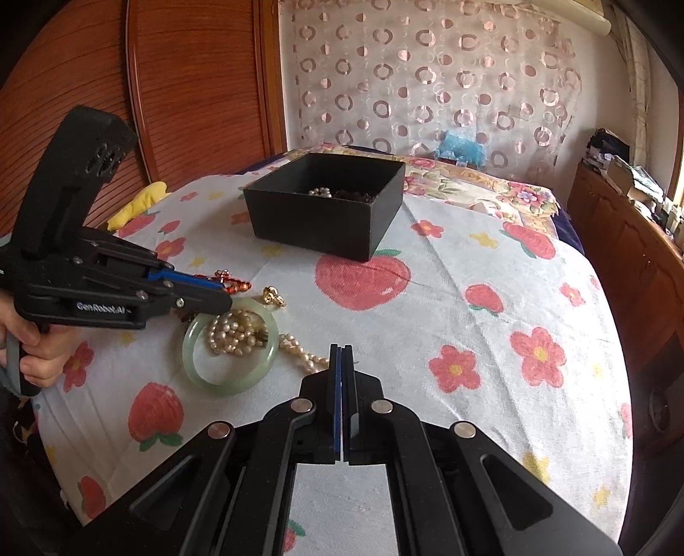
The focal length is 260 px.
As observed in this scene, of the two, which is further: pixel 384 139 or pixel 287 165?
pixel 384 139

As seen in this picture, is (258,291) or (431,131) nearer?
(258,291)

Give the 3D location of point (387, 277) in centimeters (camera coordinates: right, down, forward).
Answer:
(3.7, -0.9, 21.2)

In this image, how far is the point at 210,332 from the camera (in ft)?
0.563

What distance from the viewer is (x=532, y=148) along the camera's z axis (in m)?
1.320

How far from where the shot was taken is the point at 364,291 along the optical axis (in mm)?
202

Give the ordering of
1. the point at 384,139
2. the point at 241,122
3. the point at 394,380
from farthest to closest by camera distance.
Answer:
the point at 384,139 > the point at 241,122 > the point at 394,380

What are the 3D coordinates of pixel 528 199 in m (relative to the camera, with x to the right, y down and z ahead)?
(0.872, -0.415, 0.947)

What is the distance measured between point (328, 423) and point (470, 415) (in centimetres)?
9.8

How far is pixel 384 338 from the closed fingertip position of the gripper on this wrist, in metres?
0.049

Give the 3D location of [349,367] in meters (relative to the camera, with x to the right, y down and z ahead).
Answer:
(0.003, 0.031, 0.102)

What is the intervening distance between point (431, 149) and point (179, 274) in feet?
6.809

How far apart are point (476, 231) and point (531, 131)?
1.874 metres

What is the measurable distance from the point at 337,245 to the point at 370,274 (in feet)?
0.125

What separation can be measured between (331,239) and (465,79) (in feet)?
6.473

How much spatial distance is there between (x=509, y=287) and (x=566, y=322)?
0.065 m

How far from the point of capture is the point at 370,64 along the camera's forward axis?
142.5cm

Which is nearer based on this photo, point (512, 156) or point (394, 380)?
point (394, 380)

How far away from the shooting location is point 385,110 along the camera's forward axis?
165.3 cm

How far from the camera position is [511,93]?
3.781ft

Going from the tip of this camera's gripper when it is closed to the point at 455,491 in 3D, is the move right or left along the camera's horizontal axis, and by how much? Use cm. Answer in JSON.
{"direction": "right", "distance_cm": 3.0}

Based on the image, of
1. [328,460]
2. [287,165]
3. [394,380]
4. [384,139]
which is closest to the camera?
[328,460]

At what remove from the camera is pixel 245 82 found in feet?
2.959

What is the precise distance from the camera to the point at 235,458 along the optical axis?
61 millimetres

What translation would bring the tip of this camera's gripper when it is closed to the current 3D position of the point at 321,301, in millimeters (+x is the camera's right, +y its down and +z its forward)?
(-16, -27, 66)

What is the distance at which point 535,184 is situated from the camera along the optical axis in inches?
58.04

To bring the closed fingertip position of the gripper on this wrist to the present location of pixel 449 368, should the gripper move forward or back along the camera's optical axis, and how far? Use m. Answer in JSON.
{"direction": "forward", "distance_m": 0.021}
